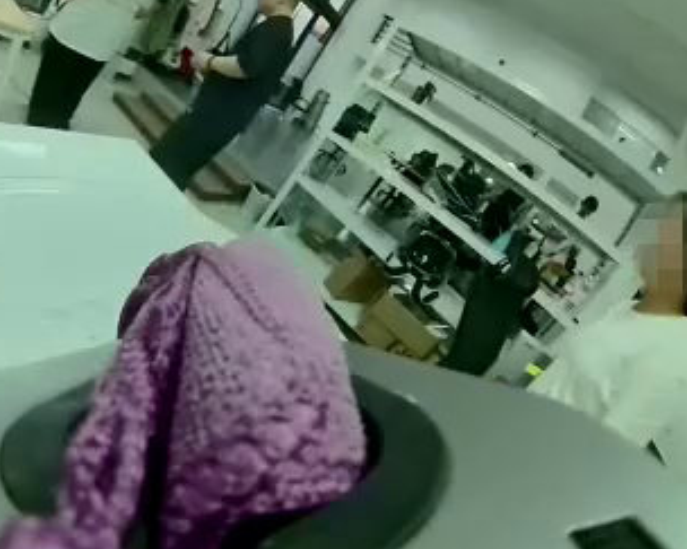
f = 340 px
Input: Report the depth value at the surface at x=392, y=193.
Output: approximately 5482 millimetres
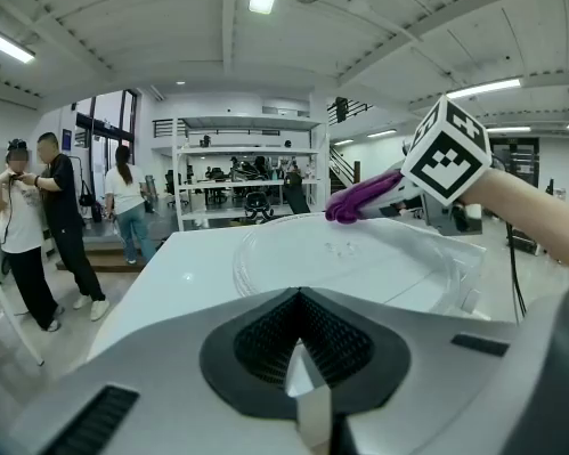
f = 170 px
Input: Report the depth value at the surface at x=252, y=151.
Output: approximately 2008 millimetres
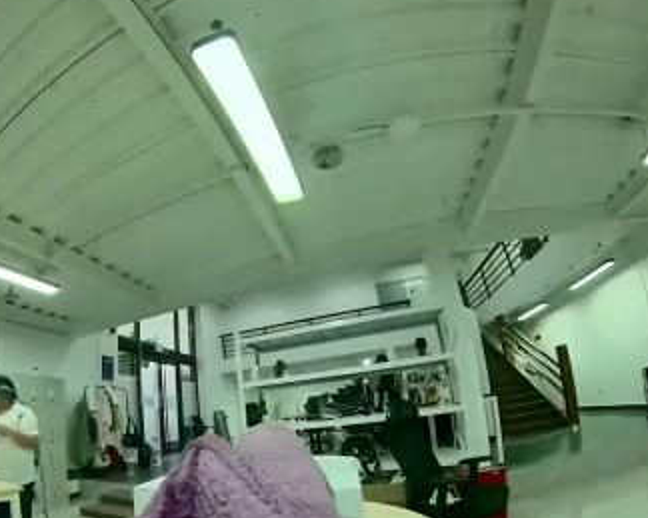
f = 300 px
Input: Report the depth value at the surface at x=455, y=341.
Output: approximately 2622 millimetres
